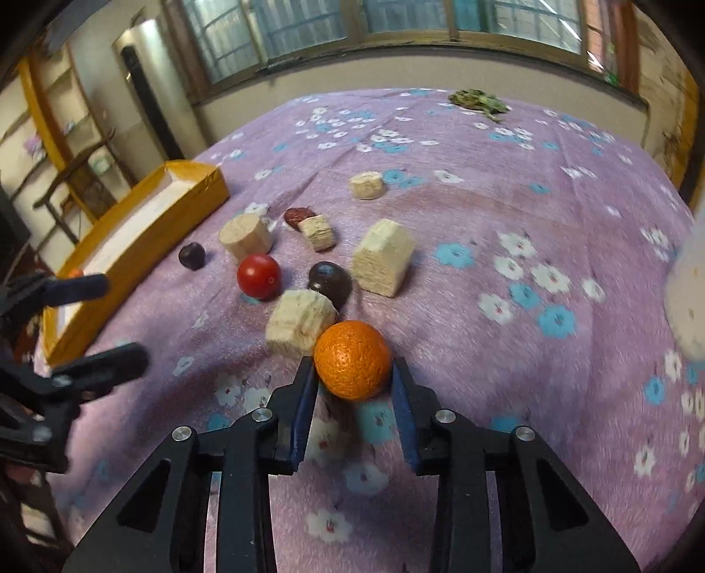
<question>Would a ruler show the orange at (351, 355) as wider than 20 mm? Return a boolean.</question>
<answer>true</answer>
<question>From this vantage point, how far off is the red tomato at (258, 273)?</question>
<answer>From where the picture was taken, the red tomato at (258, 273) is about 15.9 cm away.</answer>
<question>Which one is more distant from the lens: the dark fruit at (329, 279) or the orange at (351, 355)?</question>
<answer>Checking the dark fruit at (329, 279) against the orange at (351, 355), the farther from the camera turns out to be the dark fruit.</answer>
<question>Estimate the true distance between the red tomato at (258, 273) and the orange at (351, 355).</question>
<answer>A straight line from the red tomato at (258, 273) to the orange at (351, 355) would be 8.7 cm long.</answer>
